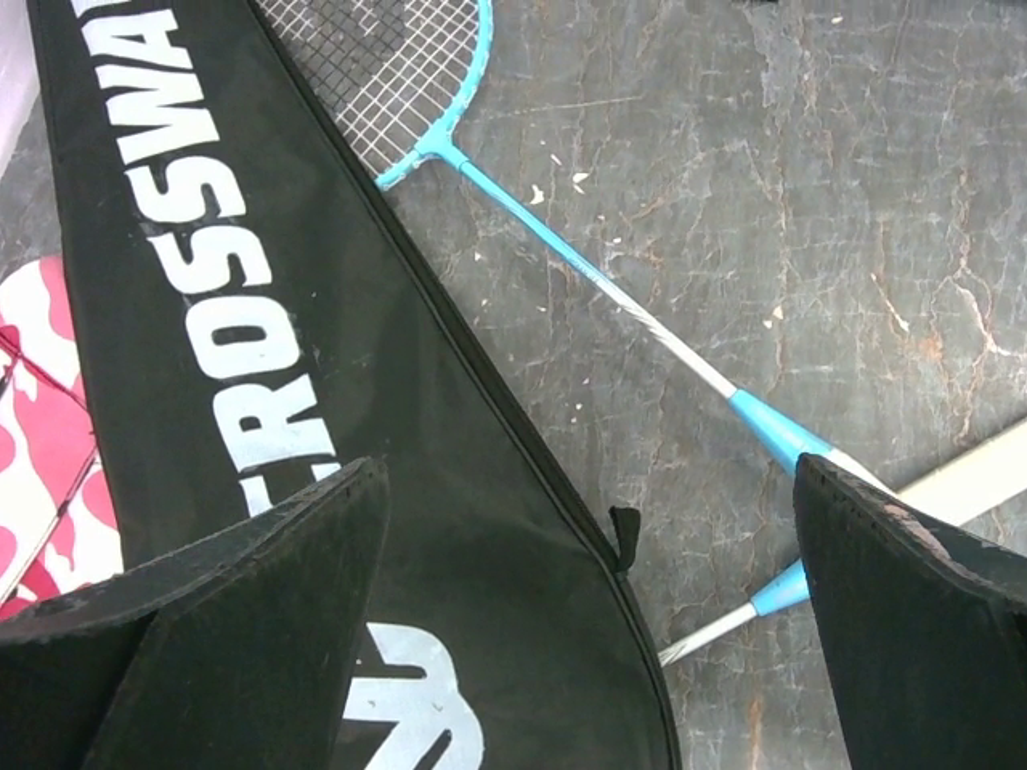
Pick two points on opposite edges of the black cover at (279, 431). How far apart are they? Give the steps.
Physical size ~ 19.4 cm
Edges: (122, 533), (457, 316)
Size in pixels = sqrt((457 - 122)**2 + (533 - 316)**2) = 399 px
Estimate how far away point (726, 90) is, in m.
0.37
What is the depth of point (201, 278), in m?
0.34
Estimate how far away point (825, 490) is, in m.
0.13
